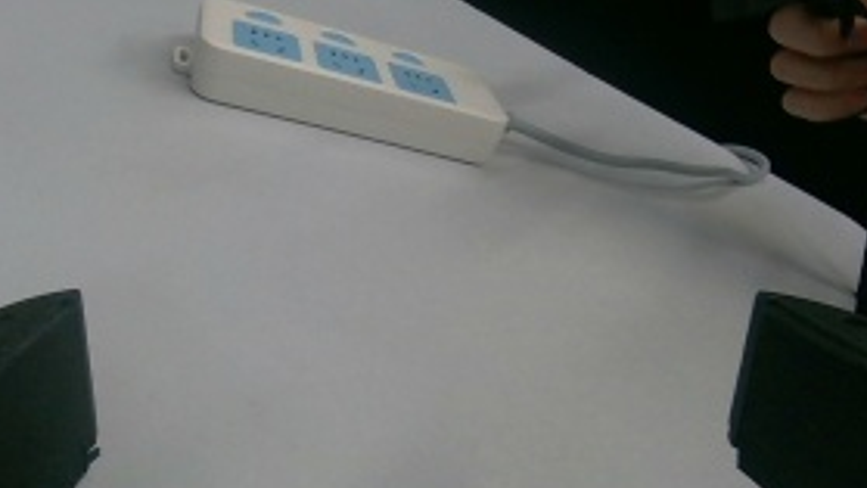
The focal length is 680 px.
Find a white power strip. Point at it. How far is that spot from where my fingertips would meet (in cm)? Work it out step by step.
Where the fingertips would meet: pixel (405, 315), depth ≈ 11.4 cm
White power strip: pixel (278, 63), depth ≈ 31.7 cm
Ahead = object depth - fingertip depth = 31.7 - 11.4 = 20.3 cm
Right of the fingertips ≈ -4.3 cm
Down from the fingertips ≈ -10.5 cm
Straight-line distance = sqrt(ahead^2 + right^2 + down^2) = sqrt(20.3^2 + (-4.3)^2 + (-10.5)^2) = 23.3 cm
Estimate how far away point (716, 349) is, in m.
0.31
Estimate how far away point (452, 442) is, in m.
0.21
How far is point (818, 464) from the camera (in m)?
0.07
